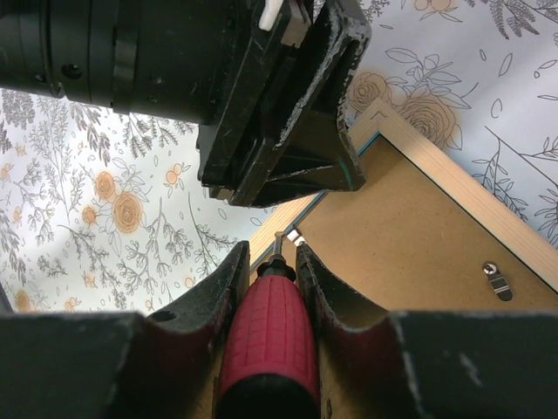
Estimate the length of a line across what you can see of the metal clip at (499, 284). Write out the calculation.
Physical size ≈ 2.2 cm
Edge pixels: (486, 263), (509, 300)
Size in pixels = √((509 − 486)² + (300 − 263)²) = 44 px
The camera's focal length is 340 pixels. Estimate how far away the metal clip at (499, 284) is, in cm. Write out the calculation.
Depth = focal length × physical size / size in pixels = 340 × 2.2 / 44 = 17.0 cm
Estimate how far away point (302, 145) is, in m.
0.160
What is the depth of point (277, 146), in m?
0.137
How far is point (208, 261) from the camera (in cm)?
28.6
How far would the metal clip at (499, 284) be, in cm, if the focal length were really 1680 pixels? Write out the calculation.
Depth = focal length × physical size / size in pixels = 1680 × 2.2 / 44 = 84.0 cm
